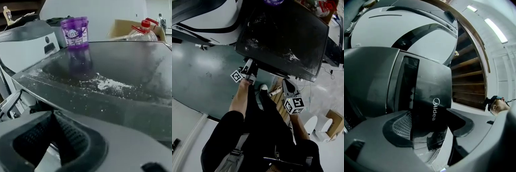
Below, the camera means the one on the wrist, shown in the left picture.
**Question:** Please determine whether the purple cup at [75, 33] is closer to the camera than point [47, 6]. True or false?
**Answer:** True

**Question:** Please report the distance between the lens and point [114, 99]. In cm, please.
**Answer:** The depth is 19.0cm.

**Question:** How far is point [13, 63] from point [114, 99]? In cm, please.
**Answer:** It comes to 61.1cm.

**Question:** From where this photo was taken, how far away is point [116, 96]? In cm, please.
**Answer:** 19.6cm or so.

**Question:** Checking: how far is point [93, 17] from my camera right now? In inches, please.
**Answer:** Around 46.9in.

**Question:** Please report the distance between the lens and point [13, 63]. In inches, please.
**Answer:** Approximately 18.7in.

